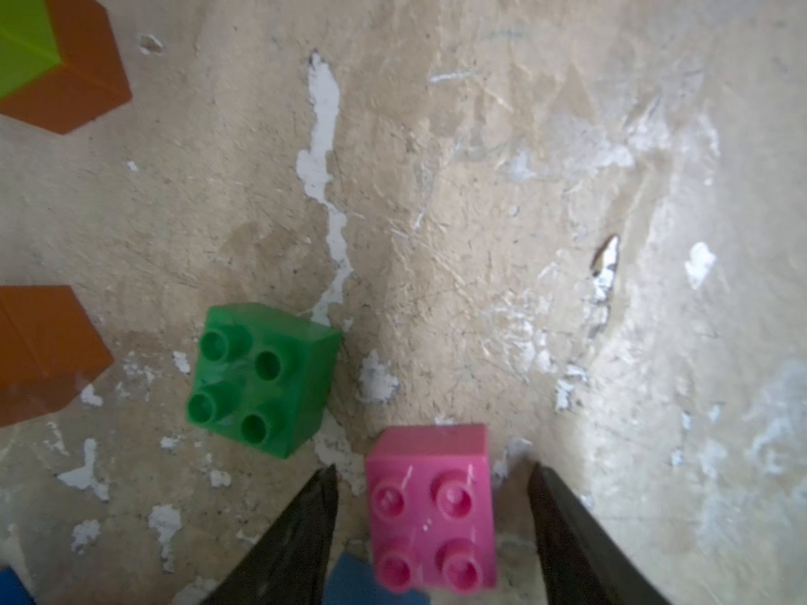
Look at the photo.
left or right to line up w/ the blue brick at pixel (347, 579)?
Left
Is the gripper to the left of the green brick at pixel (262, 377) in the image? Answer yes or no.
No
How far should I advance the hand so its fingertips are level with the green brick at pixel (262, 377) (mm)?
Approx. 7 millimetres
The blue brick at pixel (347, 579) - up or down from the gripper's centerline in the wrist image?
Down
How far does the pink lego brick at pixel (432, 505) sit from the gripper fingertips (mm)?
Approx. 13 millimetres
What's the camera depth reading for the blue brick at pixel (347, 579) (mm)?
Approx. 101 millimetres
